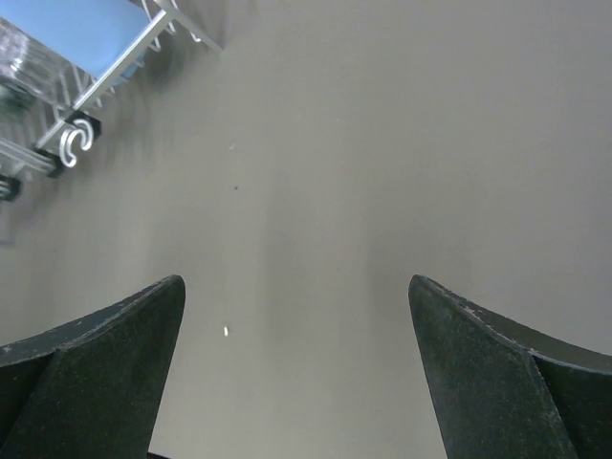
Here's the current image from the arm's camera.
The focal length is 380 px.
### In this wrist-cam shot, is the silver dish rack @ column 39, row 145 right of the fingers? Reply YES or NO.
NO.

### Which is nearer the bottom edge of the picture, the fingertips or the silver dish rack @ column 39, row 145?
The fingertips.

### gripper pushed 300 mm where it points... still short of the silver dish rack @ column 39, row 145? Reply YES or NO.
NO.

